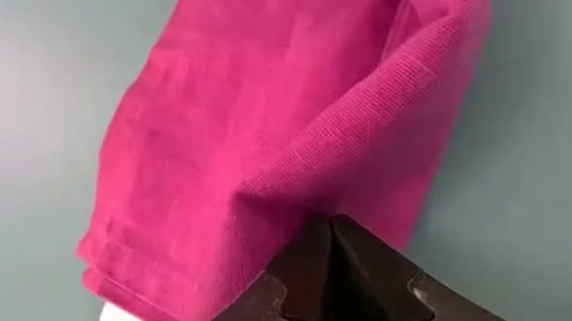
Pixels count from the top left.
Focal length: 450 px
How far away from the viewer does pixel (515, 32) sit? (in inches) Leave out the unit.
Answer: 5.1
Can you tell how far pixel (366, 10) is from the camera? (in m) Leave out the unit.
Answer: 0.158
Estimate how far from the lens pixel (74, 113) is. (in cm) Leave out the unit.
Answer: 26.2
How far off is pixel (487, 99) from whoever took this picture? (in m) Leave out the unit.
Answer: 0.130
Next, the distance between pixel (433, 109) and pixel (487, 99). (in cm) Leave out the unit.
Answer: 1.8
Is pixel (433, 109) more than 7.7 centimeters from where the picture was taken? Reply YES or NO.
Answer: YES
